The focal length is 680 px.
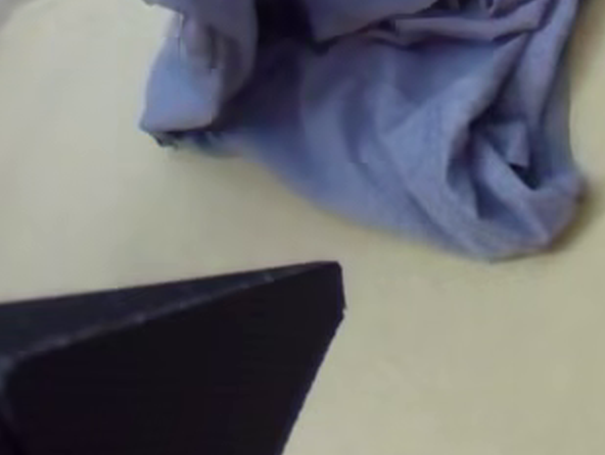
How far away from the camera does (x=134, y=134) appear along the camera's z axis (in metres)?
0.525

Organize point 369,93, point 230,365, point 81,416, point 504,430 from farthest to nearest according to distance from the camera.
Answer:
point 369,93, point 504,430, point 230,365, point 81,416

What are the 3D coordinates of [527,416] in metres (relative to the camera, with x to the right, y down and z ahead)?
(0.087, 0.080, 0.259)

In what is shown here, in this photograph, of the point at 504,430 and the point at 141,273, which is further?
the point at 141,273

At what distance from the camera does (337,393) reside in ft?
1.047

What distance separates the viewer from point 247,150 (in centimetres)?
40.7

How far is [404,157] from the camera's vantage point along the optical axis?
0.307 meters

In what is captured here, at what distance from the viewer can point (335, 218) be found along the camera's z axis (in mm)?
364

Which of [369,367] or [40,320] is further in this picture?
[369,367]

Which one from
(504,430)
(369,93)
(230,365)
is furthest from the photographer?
(369,93)

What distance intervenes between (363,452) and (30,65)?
0.634m

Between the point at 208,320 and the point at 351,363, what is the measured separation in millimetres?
249

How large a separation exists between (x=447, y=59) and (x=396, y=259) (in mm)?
106

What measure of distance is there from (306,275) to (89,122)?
528 millimetres

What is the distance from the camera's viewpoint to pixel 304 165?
36.6 cm

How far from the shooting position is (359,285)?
33.6 cm

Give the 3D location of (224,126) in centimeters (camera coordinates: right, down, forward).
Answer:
(-5.1, -6.1, 42.1)

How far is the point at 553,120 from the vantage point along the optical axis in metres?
0.299

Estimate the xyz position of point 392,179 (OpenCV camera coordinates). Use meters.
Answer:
(0.043, -0.023, 0.317)

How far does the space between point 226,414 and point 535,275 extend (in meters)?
0.227

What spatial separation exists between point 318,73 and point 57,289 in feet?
0.915

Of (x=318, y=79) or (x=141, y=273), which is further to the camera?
(x=141, y=273)

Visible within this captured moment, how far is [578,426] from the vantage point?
244mm
